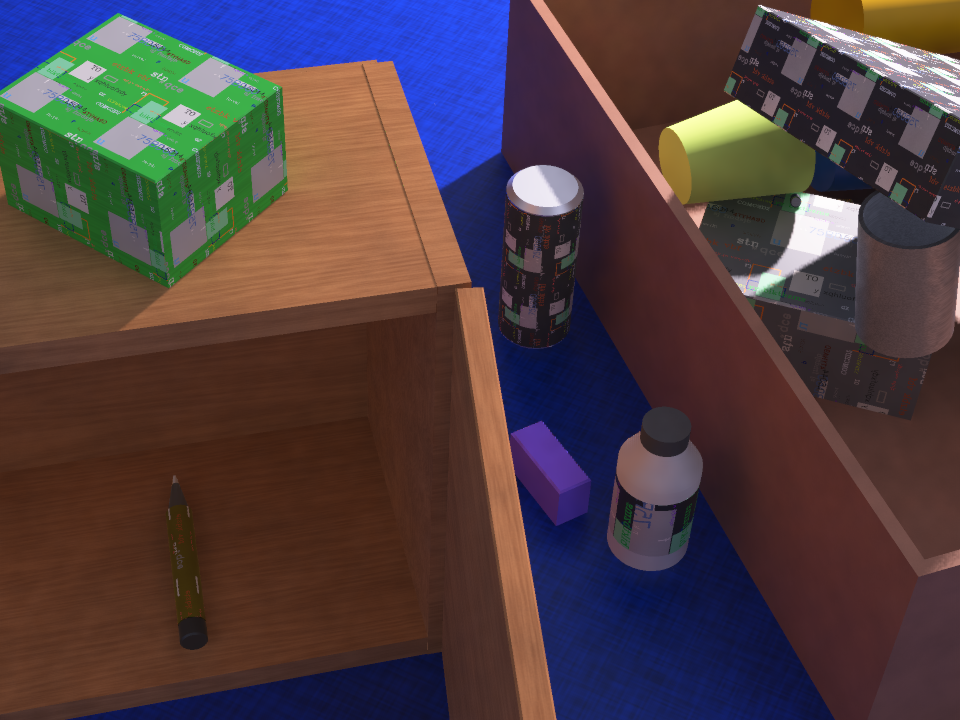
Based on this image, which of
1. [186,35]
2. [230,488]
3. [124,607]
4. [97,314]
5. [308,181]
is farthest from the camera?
[186,35]

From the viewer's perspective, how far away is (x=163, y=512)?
1092 millimetres

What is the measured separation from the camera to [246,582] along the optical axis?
105.5cm

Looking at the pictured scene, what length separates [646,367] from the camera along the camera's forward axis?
119.0cm

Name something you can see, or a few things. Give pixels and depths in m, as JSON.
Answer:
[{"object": "can", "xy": [539, 255], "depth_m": 1.166}, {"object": "box", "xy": [142, 147], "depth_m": 0.789}]

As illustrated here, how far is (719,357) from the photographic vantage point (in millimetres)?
1066

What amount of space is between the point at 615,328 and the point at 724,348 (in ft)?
0.608

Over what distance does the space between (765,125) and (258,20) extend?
1.751 ft

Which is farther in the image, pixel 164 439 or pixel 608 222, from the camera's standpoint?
pixel 608 222

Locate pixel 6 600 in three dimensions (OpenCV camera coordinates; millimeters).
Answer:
(-290, 147, 1039)

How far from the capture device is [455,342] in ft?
2.757

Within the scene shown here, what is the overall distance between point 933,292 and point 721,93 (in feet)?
1.312

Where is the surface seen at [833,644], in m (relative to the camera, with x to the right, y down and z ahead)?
(0.208, 0.167, 1.000)

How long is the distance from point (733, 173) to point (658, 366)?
0.485ft

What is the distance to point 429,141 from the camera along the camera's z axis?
1.403 meters

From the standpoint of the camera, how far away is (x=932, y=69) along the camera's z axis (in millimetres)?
1117

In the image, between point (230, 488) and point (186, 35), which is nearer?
point (230, 488)

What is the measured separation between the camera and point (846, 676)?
99.2 centimetres
